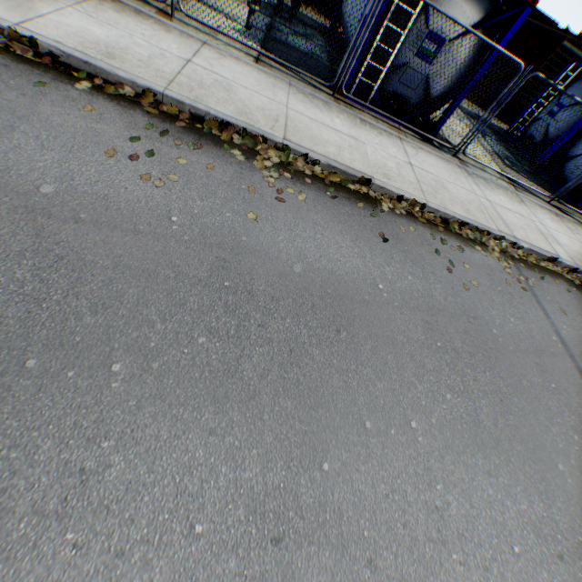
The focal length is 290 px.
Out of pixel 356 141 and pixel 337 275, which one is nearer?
pixel 337 275

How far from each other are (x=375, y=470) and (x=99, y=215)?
343 cm

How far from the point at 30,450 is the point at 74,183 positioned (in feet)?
8.10

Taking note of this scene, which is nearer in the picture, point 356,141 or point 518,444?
point 518,444

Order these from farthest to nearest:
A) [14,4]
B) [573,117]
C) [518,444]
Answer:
1. [573,117]
2. [14,4]
3. [518,444]

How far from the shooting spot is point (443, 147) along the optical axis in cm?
822

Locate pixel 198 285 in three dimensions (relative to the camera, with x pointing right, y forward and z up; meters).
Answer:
(-0.89, 2.81, 0.06)

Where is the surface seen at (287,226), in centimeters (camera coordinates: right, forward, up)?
(-4, 385, 85)

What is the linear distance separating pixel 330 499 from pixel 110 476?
4.97 feet

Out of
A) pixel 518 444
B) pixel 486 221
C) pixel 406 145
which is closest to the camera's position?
pixel 518 444

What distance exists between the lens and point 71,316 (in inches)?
87.5

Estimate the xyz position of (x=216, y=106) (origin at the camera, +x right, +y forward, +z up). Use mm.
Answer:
(-1169, 4590, 2905)

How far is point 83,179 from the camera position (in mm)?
3021

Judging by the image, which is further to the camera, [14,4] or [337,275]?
[14,4]

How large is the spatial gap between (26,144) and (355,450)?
4386 mm

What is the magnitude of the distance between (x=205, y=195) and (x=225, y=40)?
5.35m

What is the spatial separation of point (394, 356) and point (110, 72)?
17.5 ft

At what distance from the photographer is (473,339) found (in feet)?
13.0

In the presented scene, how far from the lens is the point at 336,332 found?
312cm

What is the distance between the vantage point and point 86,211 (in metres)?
2.82

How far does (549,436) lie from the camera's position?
343cm

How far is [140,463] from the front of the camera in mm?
1877

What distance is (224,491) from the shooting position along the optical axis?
196 cm
